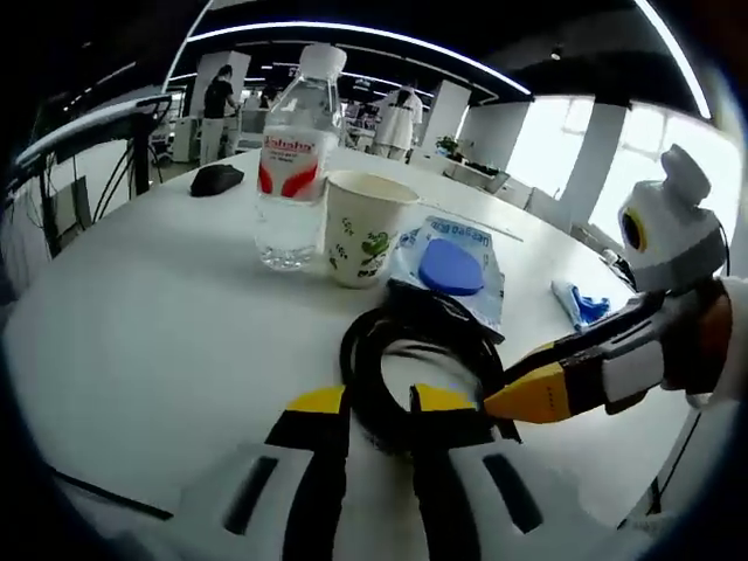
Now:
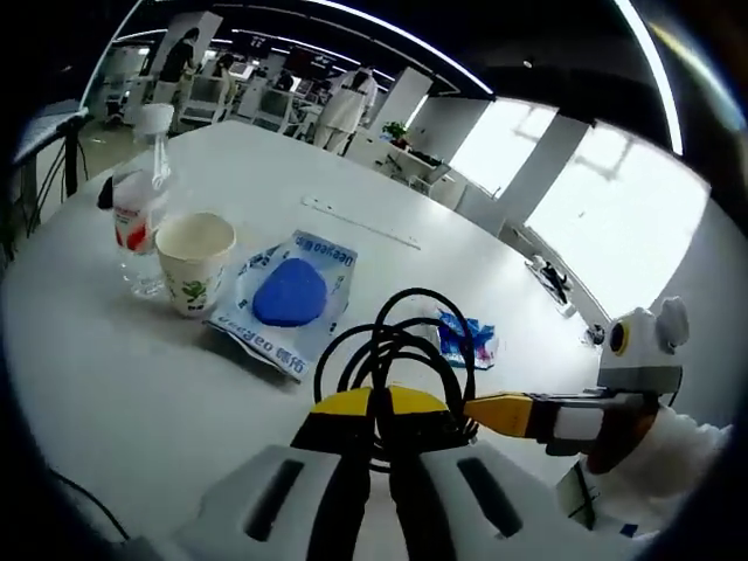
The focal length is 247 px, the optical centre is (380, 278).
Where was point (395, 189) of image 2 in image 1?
[477, 193]
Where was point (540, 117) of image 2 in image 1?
[581, 109]
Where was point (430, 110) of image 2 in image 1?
[475, 121]
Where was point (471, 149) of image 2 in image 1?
[523, 153]
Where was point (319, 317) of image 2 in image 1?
[484, 287]
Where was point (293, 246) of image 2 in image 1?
[431, 229]
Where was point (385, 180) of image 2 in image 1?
[461, 184]
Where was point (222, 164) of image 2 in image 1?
hidden
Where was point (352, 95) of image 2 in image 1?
[399, 111]
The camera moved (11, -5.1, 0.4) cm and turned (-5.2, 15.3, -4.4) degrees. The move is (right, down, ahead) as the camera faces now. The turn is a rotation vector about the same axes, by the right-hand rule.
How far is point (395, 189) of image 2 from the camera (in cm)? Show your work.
Same point in image 1: (477, 193)
Lens distortion: too large to triangulate
Depth ≈ 92.1 cm
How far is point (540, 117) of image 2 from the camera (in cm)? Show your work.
Same point in image 1: (581, 109)
Lens distortion: too large to triangulate
Depth ≈ 248.6 cm
